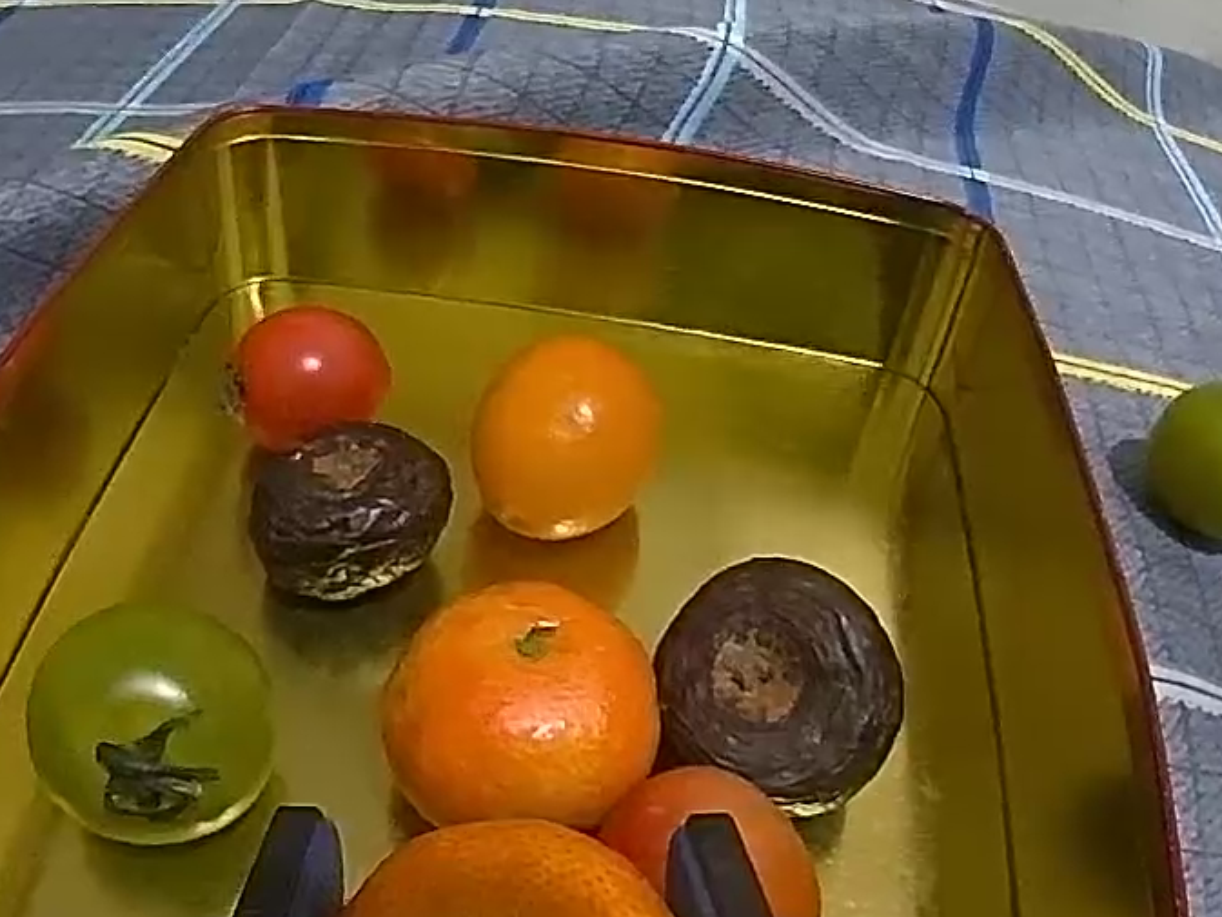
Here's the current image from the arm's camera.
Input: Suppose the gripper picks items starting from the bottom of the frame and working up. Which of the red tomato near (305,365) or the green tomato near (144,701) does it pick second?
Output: the red tomato
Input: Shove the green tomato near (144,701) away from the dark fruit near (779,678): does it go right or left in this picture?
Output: left
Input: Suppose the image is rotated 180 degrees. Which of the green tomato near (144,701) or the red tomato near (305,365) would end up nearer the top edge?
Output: the green tomato
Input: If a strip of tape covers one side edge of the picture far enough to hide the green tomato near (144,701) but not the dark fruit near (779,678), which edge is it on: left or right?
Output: left
